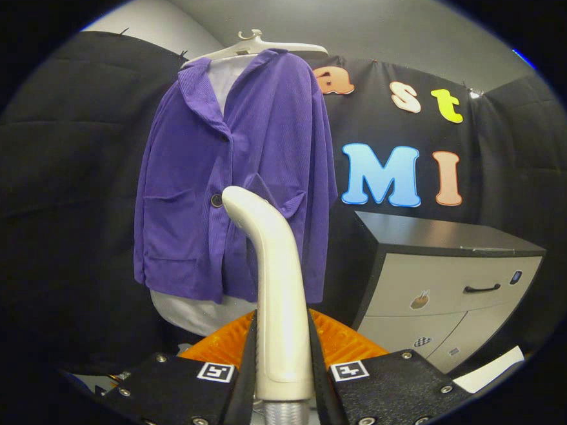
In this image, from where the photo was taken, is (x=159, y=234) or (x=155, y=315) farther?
(x=155, y=315)

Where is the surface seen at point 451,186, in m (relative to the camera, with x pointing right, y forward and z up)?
(0.792, 0.758, 0.154)

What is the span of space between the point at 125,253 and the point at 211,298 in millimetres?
691

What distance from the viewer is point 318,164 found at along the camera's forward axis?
0.354 m

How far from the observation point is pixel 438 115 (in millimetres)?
745

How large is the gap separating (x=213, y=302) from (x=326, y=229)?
266 millimetres

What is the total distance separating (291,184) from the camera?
1.130ft

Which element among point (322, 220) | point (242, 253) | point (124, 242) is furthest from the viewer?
point (124, 242)

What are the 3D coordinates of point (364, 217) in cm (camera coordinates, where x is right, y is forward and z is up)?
(20.8, 51.8, -1.4)

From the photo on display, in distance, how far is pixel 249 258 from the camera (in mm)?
332

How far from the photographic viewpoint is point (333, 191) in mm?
395

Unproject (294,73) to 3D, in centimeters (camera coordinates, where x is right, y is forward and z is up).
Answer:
(2.1, 32.6, 31.3)

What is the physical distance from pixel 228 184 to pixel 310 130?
0.574 feet

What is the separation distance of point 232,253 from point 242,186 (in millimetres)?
122

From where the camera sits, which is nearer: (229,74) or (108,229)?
(229,74)

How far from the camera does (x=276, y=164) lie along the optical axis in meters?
0.345

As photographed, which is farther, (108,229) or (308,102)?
(108,229)

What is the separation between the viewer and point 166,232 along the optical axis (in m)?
0.369

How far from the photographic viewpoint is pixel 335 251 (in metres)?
0.840

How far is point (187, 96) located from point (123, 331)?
1103 millimetres

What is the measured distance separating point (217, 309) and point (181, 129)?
40.2 cm

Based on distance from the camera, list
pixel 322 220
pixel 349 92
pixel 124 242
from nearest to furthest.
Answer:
pixel 322 220 < pixel 124 242 < pixel 349 92

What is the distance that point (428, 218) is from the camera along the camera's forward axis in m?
0.795
